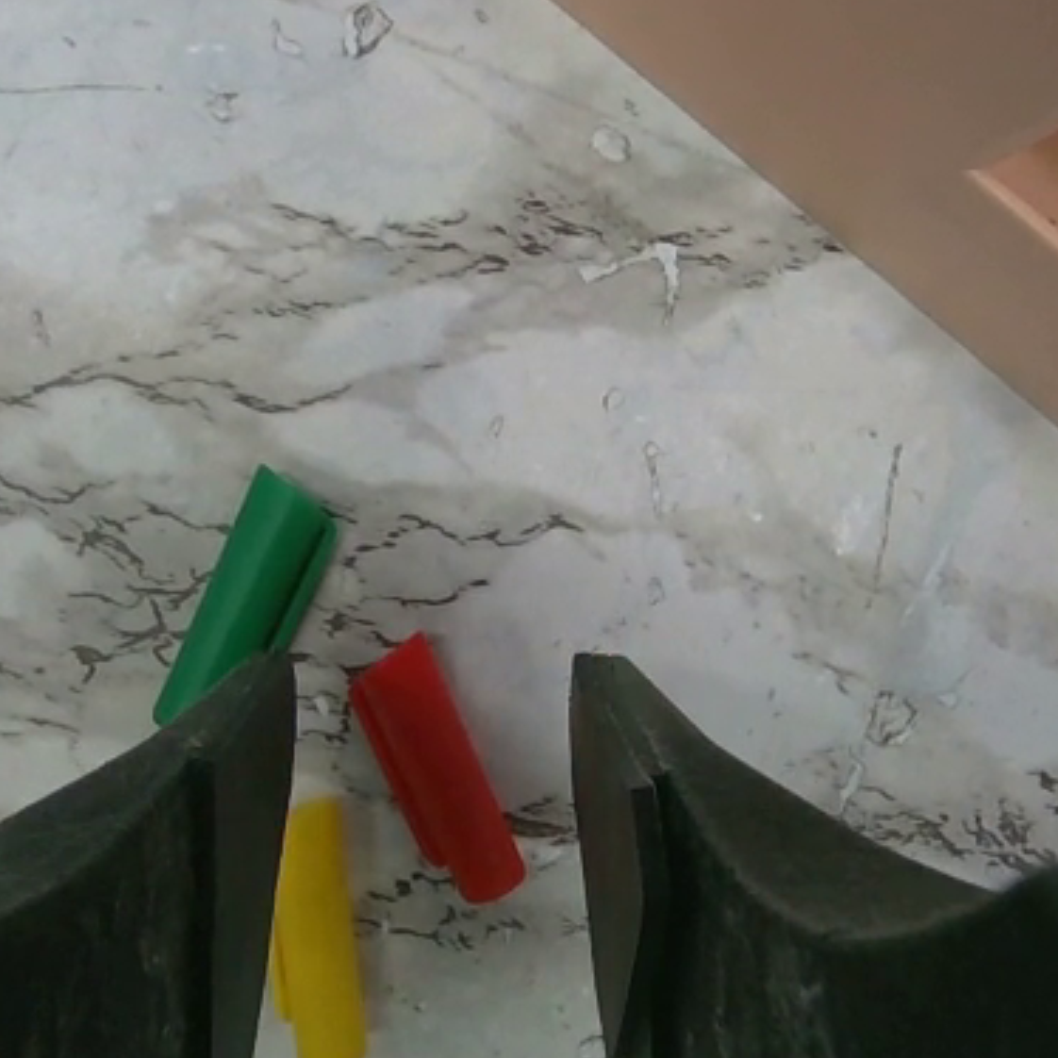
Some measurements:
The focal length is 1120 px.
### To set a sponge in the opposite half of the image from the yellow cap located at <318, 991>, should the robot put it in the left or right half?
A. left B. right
B

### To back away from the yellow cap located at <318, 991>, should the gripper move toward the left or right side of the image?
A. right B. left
A

